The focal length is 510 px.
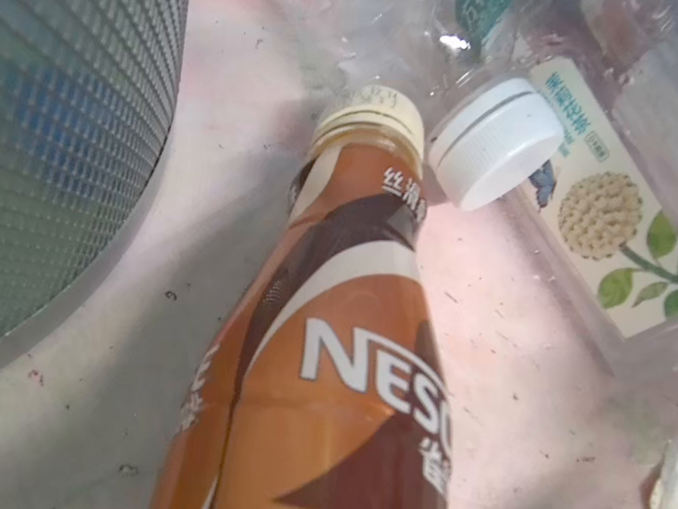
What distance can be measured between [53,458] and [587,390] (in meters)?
0.160

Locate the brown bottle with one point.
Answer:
(319, 446)

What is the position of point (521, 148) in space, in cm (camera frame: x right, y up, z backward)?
(4.8, 2.5, -15.8)

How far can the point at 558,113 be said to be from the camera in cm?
16.5

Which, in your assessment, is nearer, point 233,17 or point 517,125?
point 517,125

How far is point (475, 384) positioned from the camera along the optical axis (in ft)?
0.527

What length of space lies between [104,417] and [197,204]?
0.067 meters

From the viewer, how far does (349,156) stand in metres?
0.124

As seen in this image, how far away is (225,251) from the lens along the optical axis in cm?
15.3

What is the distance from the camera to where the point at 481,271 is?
181mm

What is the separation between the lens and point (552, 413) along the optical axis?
165mm

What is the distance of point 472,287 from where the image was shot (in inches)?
6.96

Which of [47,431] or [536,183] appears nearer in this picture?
[47,431]

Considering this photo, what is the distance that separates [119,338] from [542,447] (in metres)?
0.128

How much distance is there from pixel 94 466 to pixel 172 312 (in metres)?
0.044

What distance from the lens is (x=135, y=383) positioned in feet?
0.414

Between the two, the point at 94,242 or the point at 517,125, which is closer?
the point at 94,242

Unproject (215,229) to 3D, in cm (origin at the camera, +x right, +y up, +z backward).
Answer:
(-3.9, 0.7, -15.5)
